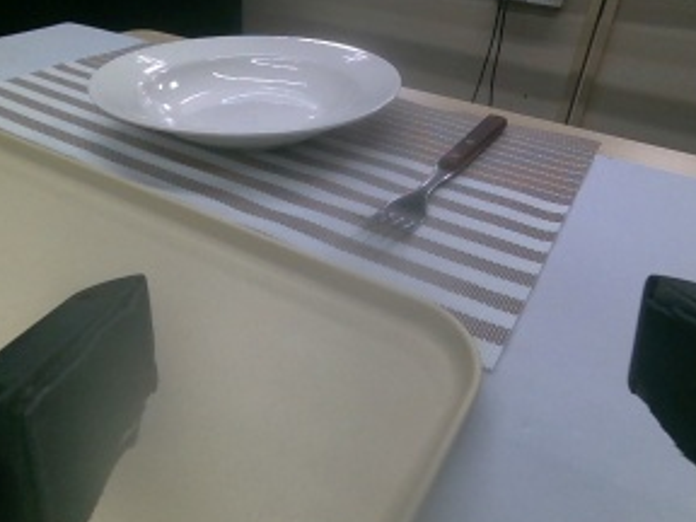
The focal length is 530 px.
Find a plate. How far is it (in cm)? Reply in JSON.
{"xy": [245, 90], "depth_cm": 42.0}
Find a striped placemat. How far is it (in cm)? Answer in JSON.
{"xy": [300, 192], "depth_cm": 30.6}
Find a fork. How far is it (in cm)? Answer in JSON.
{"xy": [399, 216], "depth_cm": 28.9}
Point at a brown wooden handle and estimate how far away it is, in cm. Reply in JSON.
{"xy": [457, 158], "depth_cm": 33.3}
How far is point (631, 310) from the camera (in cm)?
23.4
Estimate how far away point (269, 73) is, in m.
0.430
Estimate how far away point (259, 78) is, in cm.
42.9
